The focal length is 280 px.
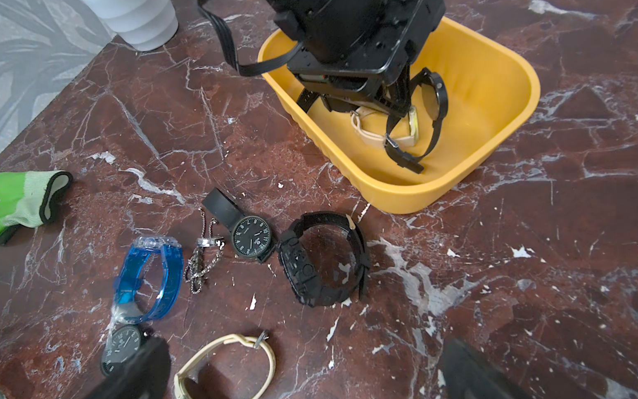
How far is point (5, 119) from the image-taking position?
0.475 metres

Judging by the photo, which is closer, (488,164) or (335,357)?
(335,357)

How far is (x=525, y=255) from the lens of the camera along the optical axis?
0.757 feet

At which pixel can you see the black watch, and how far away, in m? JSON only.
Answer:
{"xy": [433, 97], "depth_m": 0.245}

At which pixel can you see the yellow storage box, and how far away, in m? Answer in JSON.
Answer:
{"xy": [508, 83], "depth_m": 0.241}

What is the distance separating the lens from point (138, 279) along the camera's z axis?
27.9cm

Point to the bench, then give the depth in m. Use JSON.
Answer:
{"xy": [559, 285], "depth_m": 0.218}

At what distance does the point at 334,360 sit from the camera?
22.2 centimetres

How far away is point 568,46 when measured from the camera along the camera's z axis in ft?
1.014

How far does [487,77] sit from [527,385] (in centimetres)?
22.6

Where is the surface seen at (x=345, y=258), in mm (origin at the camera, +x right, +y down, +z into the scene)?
(23, 49, 255)

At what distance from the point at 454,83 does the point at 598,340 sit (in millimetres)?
223

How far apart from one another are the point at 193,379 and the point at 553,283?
292 millimetres

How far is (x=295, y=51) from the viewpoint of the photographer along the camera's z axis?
0.204 metres

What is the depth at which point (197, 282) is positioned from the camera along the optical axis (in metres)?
0.267

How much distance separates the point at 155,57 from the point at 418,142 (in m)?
0.449

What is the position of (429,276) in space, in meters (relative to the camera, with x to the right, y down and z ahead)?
(0.090, 0.058, 0.236)

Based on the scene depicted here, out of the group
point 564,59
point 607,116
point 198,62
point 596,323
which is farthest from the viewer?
point 198,62

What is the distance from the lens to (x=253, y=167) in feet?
1.041

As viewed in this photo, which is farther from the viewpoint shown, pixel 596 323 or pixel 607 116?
pixel 607 116
